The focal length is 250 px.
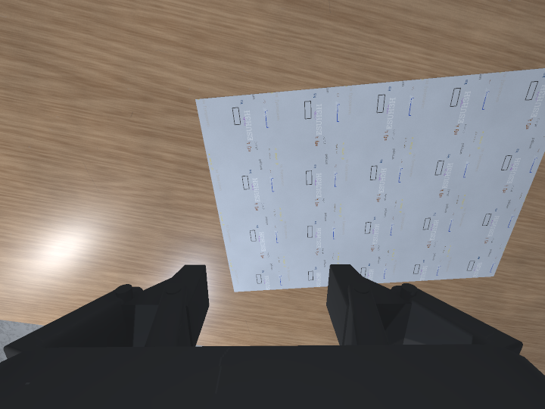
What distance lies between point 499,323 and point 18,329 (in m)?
2.377

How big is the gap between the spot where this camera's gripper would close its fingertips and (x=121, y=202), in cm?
20.6

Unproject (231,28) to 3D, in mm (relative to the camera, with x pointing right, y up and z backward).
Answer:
(-30, 127, -179)

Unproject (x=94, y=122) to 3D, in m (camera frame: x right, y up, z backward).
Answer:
(-0.149, 0.069, -0.208)

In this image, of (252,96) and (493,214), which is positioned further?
(493,214)

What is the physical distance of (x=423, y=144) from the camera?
215 mm

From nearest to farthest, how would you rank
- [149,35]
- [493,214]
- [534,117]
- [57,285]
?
1. [149,35]
2. [534,117]
3. [493,214]
4. [57,285]

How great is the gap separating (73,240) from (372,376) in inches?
12.46

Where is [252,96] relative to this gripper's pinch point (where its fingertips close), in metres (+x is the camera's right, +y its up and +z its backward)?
(-0.014, 0.119, -0.100)

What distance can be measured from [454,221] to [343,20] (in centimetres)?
21.2

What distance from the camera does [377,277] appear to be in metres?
0.282

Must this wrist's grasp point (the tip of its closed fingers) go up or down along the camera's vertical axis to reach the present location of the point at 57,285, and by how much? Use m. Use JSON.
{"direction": "down", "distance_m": 0.061}

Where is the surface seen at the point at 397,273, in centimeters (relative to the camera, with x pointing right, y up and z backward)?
(14.1, -7.8, -28.0)

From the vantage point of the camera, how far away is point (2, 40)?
18.2 cm

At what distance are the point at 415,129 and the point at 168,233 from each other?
252mm

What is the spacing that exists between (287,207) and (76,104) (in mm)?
198

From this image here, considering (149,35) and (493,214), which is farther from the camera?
(493,214)

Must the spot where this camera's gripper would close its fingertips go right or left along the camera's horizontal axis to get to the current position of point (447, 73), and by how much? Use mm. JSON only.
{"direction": "right", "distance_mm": 137}

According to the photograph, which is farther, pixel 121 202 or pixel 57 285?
pixel 57 285

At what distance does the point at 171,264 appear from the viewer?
0.275 metres

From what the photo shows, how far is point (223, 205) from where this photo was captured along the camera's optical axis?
0.242 meters

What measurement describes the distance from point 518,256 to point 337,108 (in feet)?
0.855

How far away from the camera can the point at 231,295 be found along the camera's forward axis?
295 millimetres

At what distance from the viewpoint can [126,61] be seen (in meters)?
0.188

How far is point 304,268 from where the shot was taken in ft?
0.907

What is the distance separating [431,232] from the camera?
25.5 cm

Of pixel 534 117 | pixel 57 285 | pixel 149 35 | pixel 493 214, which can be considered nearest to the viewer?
pixel 149 35
